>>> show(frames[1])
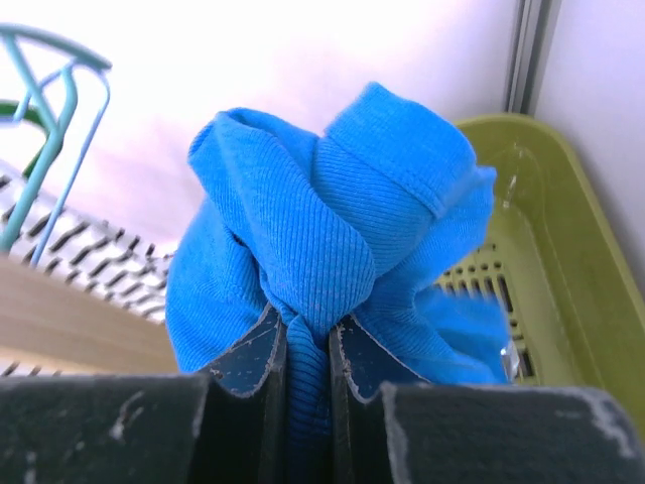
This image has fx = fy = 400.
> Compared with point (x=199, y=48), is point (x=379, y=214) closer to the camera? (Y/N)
Y
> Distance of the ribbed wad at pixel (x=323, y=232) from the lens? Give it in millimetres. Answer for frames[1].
112mm
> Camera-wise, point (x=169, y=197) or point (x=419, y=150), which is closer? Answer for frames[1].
point (x=419, y=150)
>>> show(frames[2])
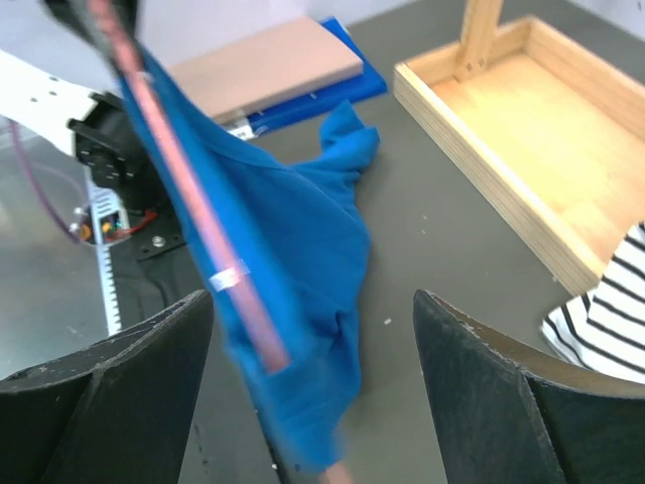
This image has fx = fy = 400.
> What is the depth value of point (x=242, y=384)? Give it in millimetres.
401mm
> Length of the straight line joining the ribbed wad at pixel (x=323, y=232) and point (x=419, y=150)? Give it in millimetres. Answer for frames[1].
49mm
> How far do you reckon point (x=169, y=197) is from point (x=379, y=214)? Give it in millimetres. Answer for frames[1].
520mm
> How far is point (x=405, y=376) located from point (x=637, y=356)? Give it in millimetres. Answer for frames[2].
195mm
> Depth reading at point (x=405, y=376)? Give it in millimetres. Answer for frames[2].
388mm
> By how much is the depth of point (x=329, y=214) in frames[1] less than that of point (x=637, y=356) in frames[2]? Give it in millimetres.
212mm
